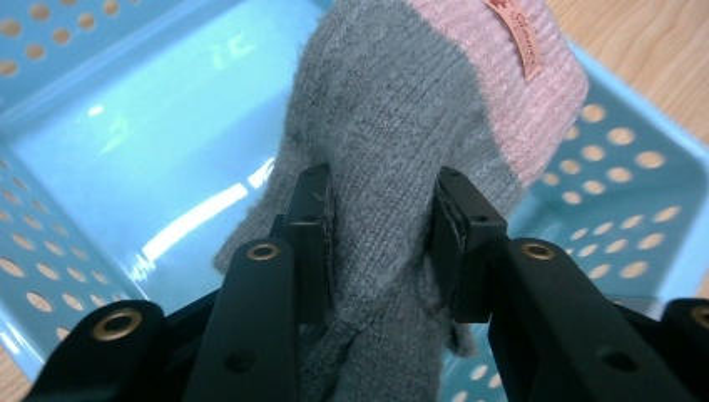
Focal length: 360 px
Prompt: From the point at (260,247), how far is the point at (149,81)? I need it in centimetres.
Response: Estimated: 19.1 cm.

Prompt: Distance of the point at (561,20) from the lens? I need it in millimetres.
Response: I'd estimate 268 mm.

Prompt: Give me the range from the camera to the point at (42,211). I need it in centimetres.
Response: I'd estimate 17.3 cm.

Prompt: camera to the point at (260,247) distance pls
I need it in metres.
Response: Depth: 0.074 m.

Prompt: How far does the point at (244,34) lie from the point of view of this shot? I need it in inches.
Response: Close to 9.1 in.

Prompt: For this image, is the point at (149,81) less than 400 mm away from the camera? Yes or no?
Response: Yes

